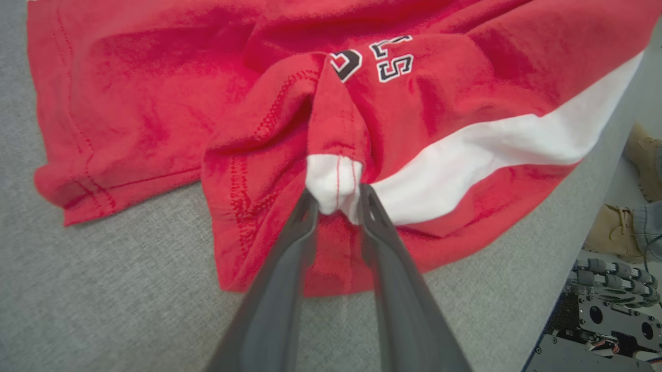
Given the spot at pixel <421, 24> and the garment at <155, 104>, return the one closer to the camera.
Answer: garment at <155, 104>
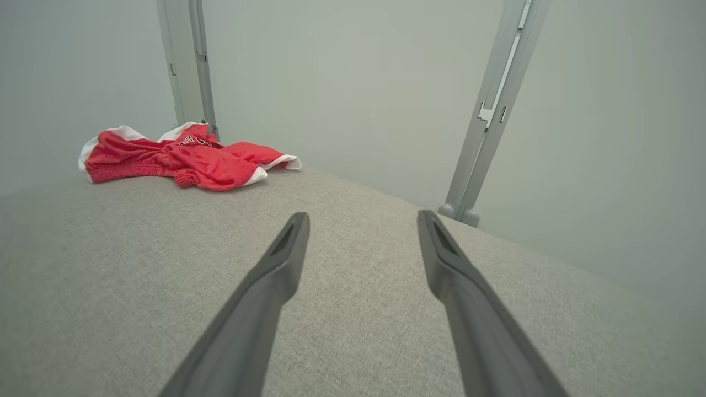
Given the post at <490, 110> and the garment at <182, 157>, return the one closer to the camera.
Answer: garment
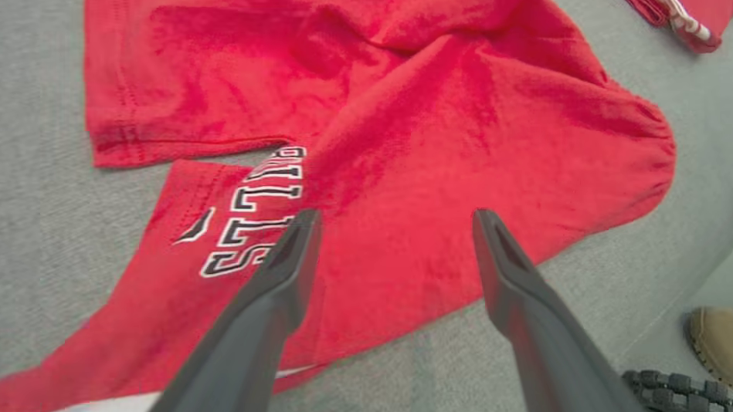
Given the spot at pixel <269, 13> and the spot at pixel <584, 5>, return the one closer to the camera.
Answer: spot at pixel <269, 13>
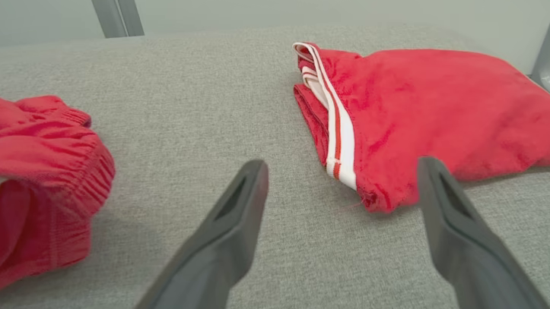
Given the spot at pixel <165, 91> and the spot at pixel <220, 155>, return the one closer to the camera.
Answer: spot at pixel <220, 155>
